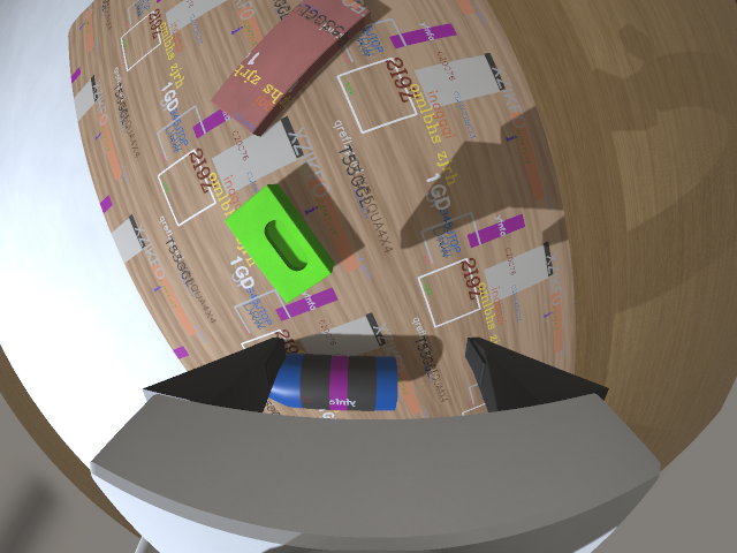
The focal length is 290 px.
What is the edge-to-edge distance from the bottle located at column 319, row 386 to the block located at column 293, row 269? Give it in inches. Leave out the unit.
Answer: 1.8
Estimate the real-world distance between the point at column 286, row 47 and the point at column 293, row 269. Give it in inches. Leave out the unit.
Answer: 5.6
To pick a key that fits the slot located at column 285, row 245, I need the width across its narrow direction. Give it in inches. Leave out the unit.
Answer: 0.6
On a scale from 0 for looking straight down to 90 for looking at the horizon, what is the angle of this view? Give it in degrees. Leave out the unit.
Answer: 19
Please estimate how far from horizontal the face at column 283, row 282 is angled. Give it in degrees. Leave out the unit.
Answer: 0
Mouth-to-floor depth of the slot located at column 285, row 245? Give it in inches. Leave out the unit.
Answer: 0.3
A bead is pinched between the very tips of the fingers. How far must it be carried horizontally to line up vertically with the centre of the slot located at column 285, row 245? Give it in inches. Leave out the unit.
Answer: 2.5
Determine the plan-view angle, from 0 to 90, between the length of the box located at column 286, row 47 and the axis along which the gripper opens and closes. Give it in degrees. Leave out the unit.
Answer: 48
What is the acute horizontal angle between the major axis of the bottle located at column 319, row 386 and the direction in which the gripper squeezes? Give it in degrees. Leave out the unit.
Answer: 3
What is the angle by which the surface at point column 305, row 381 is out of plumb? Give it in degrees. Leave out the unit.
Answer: 52
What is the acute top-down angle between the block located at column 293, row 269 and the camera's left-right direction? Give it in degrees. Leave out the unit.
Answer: 56
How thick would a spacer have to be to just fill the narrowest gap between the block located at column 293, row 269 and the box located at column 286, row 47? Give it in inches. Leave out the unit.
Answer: 1.4
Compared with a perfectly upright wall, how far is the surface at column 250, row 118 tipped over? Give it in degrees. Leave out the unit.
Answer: 90
